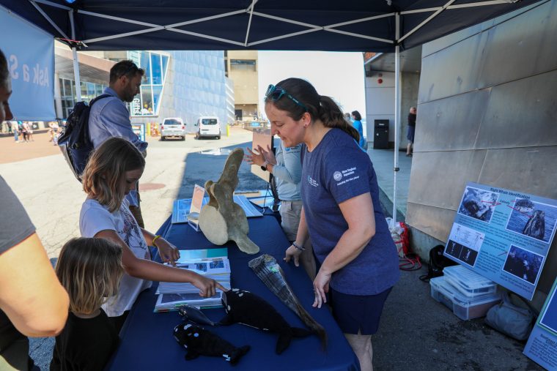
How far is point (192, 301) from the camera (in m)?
1.451
